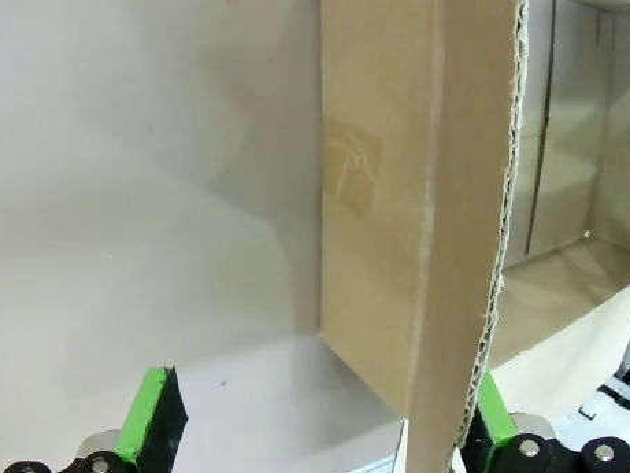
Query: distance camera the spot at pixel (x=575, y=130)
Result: 16.8 in.
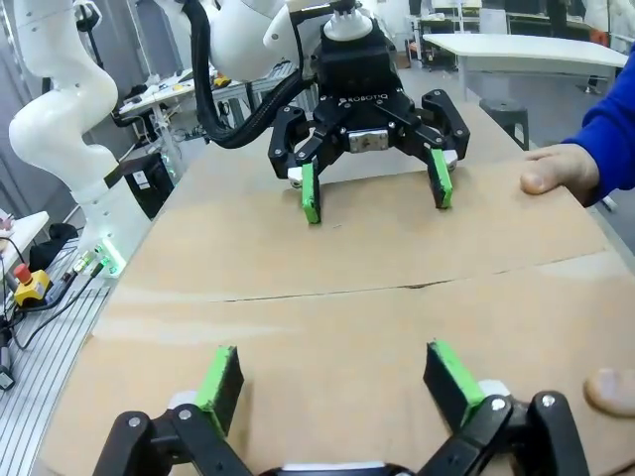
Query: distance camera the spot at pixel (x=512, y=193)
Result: 9.5 in.
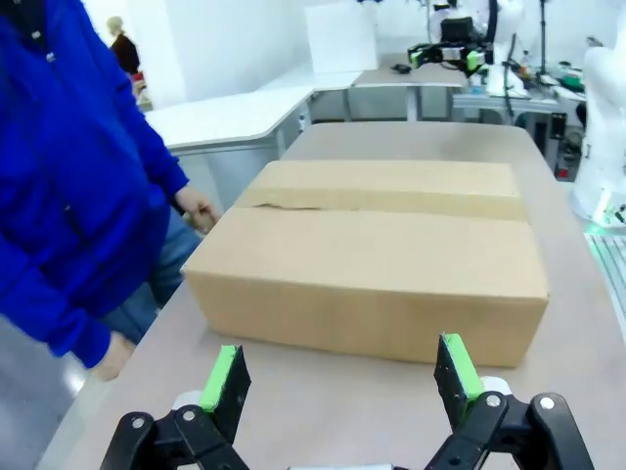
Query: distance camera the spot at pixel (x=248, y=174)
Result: 81.9 in.
